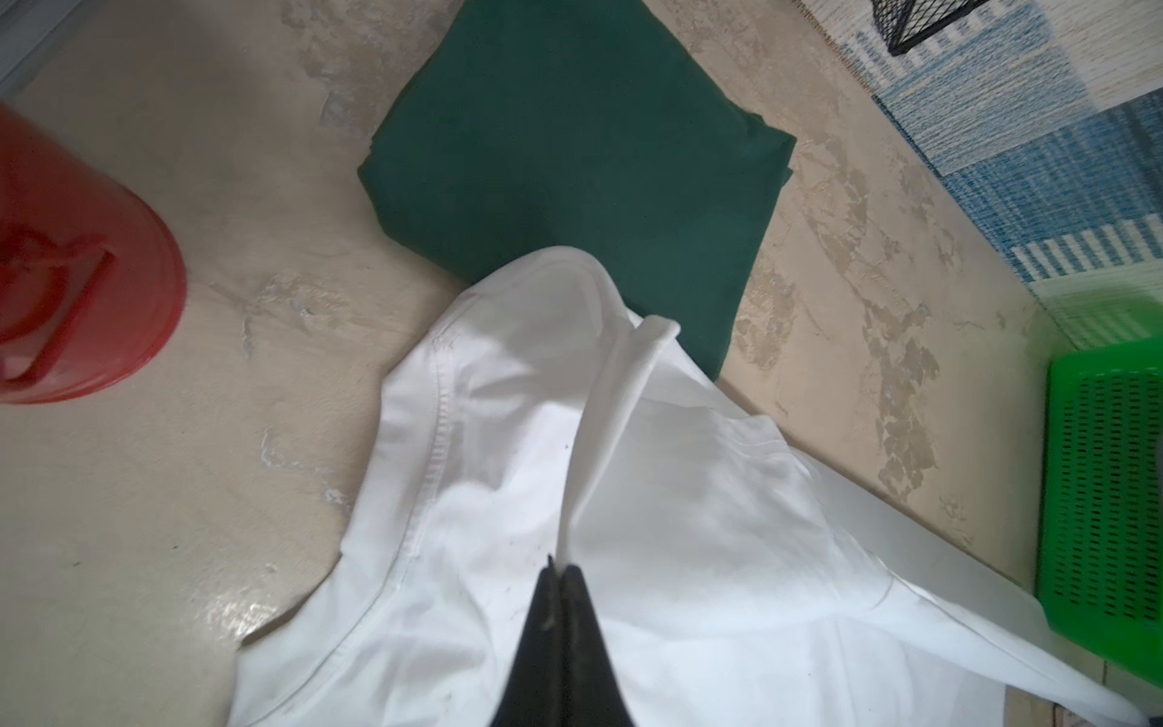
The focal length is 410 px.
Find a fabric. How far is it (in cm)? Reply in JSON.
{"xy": [559, 132], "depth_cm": 23.2}
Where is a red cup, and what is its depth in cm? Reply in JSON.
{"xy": [91, 258], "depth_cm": 11.3}
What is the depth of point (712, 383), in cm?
27.3
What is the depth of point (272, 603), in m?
0.186
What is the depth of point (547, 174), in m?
0.226
